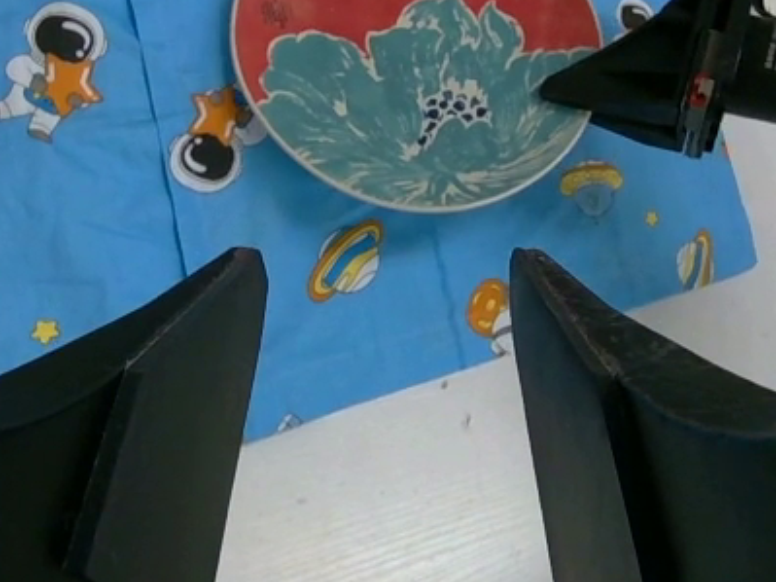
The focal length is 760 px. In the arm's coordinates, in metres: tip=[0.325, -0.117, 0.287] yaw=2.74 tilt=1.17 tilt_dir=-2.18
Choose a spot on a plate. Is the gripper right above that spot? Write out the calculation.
Plate: at (409, 8)
Spot straight below the gripper: (165, 325)
Error right in the picture: about 0.127 m
Error up in the picture: about 0.190 m
Picture right, in the arm's axes = (cos(yaw), sin(yaw)) = (cos(2.74), sin(2.74)) = (-0.920, 0.391)
Picture up, in the arm's axes = (-sin(yaw), cos(yaw)) = (-0.391, -0.920)
Move = error right * picture right + error up * picture up = 0.127 * (-0.920, 0.391) + 0.190 * (-0.391, -0.920) = (-0.191, -0.125) m
New position = tip + move = (0.325, -0.117) + (-0.191, -0.125) = (0.134, -0.242) m
Distance to move = sqrt((-0.191)^2 + (-0.125)^2) = 0.228 m
Lined up (within 0.02 m)? 0.228 >= 0.02, so no
